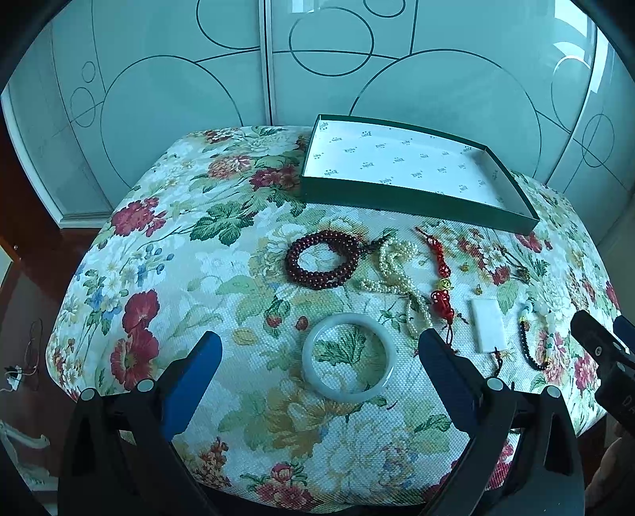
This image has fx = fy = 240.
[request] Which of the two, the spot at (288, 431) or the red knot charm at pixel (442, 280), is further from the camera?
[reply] The red knot charm at pixel (442, 280)
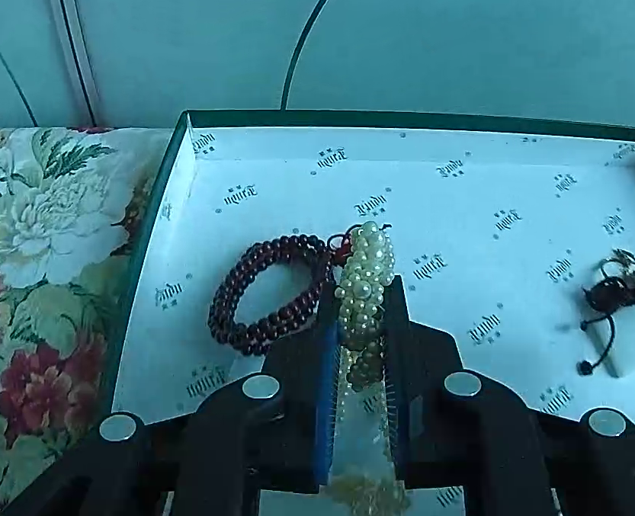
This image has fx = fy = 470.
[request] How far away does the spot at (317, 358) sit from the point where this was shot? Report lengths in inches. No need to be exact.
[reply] ~3 inches
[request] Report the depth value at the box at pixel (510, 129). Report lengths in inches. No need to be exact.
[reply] ~10 inches
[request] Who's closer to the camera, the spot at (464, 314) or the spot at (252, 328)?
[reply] The spot at (252, 328)
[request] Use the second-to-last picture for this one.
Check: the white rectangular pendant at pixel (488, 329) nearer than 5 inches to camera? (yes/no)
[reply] No
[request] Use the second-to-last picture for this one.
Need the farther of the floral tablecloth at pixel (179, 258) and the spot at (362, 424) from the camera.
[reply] The floral tablecloth at pixel (179, 258)
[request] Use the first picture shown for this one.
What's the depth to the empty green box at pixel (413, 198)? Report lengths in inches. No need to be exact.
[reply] ~10 inches
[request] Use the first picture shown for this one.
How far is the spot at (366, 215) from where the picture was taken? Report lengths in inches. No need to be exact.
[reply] ~10 inches
